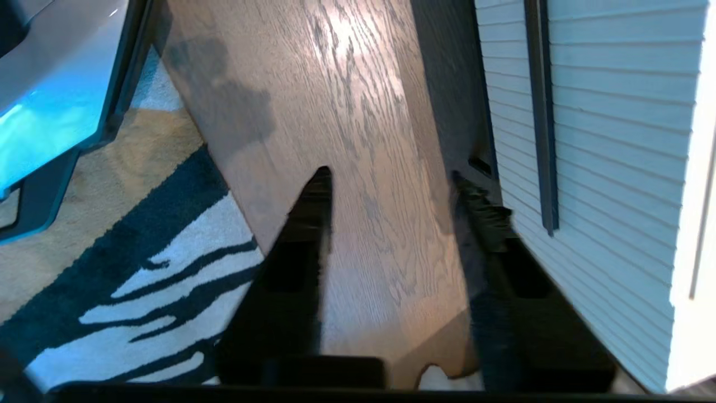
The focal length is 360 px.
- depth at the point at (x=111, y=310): 0.67 m
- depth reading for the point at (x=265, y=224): 0.67 m
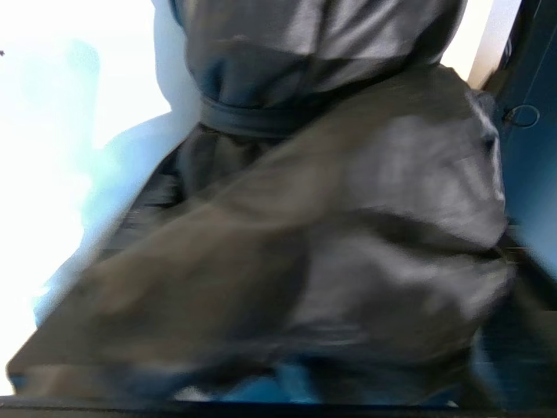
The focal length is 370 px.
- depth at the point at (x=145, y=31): 0.11 m
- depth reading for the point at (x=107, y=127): 0.12 m
